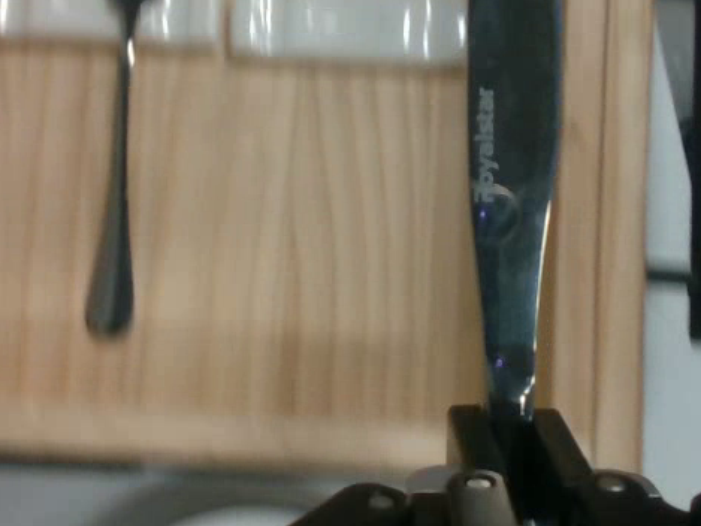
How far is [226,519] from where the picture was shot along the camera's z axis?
39.1 cm

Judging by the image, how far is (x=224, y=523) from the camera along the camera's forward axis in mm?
390

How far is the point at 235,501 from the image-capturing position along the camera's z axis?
0.400 m

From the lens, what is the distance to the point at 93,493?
1.315 ft
